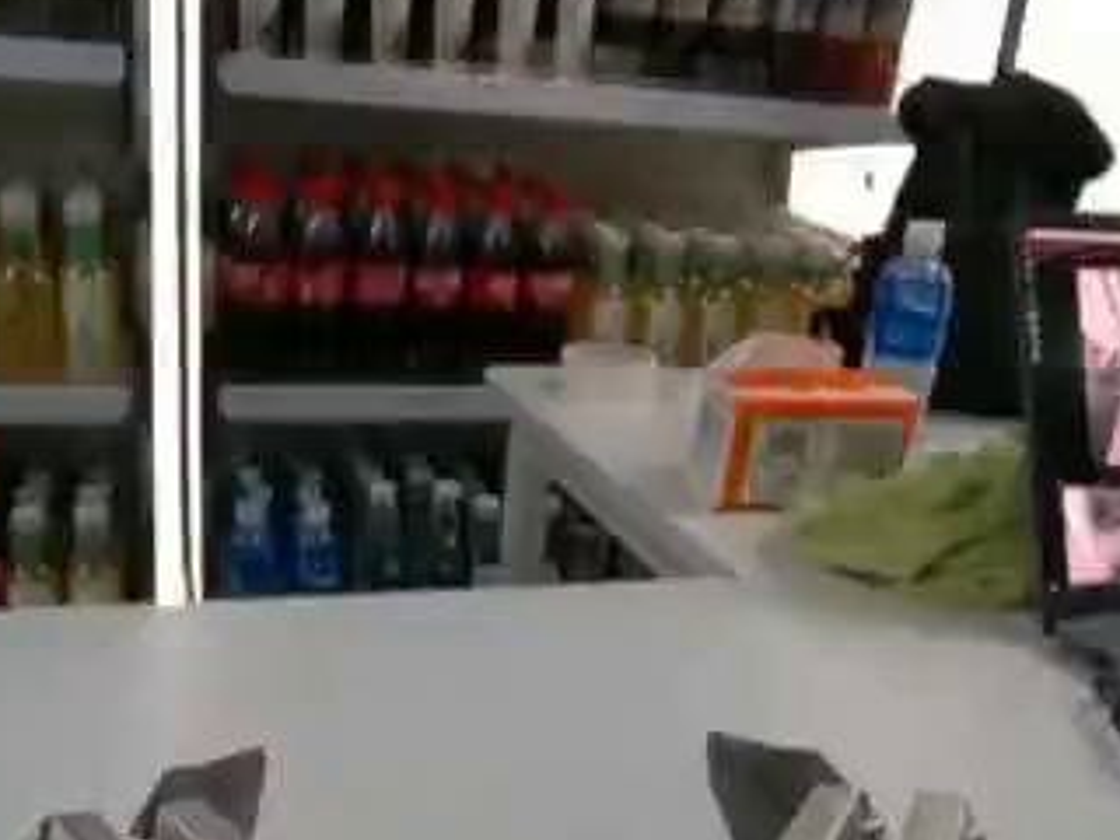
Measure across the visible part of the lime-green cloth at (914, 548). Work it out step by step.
Actual span: about 8.2 cm
Endpoints: (907, 468), (919, 597)
Span in pixels = sqrt((919 - 907)^2 + (597 - 468)^2) = 130 px
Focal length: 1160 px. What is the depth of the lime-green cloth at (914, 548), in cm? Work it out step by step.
Depth = focal length * actual span / span in pixels = 1160 * 8.2 / 130 = 73.2 cm
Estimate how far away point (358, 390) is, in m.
1.345
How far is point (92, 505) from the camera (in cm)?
136.4
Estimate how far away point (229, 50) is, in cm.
124.2
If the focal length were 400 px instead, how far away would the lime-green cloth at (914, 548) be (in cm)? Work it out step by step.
Depth = focal length * actual span / span in pixels = 400 * 8.2 / 130 = 25.2 cm
